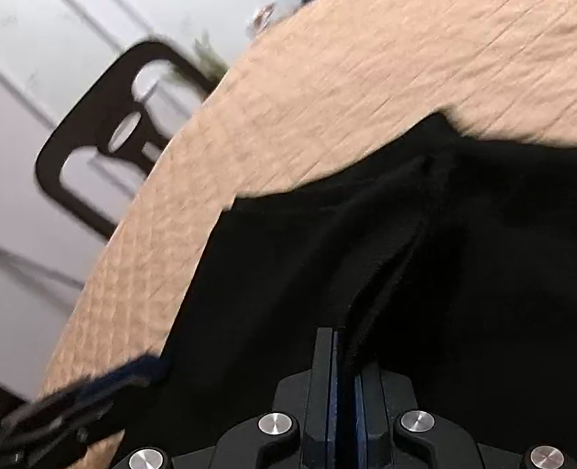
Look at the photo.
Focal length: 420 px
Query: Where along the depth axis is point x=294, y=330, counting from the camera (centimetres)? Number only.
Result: 17.0
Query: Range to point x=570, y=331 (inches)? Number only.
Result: 3.8
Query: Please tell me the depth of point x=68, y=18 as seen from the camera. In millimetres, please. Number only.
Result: 1406
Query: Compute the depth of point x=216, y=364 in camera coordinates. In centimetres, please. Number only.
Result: 19.4
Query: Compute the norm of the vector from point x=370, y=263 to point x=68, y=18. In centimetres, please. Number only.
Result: 183.6
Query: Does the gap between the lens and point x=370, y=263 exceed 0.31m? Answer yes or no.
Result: No.
